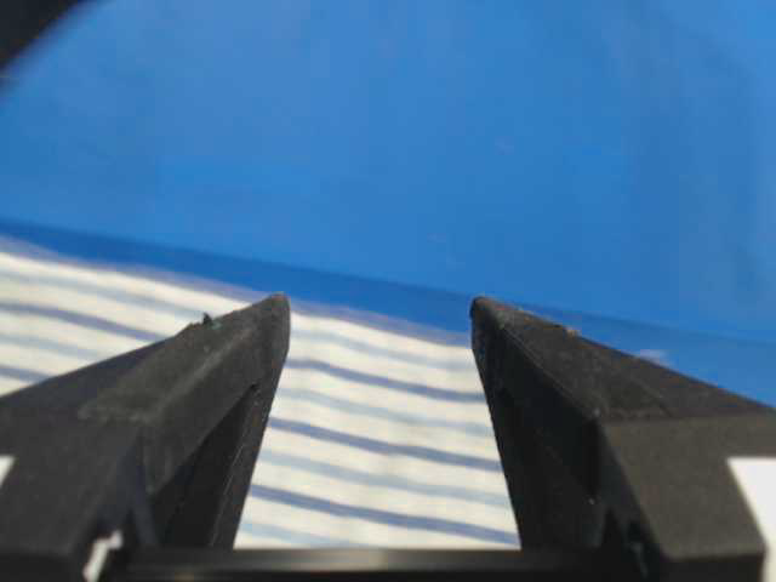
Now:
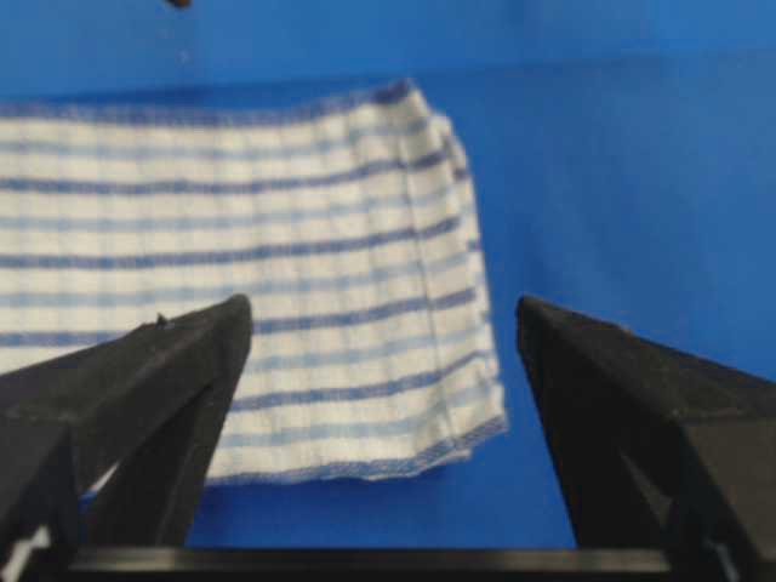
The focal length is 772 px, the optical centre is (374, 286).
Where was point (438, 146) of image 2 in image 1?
hidden
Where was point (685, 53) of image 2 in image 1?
out of view
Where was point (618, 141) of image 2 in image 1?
out of view
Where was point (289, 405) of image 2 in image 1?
out of view
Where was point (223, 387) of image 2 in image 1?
on the gripper
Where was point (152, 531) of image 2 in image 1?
on the gripper
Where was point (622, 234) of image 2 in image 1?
out of view
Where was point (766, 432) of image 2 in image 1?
on the gripper
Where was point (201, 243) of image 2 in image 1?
[453, 442]
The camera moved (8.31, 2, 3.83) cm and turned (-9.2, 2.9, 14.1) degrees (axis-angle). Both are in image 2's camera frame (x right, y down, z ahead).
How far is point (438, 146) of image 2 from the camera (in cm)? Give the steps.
Same point in image 1: hidden, so can't triangulate
Depth ≈ 27.9 cm
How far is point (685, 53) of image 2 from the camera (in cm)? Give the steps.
Same point in image 1: out of view, so can't triangulate
Depth ≈ 30.8 cm
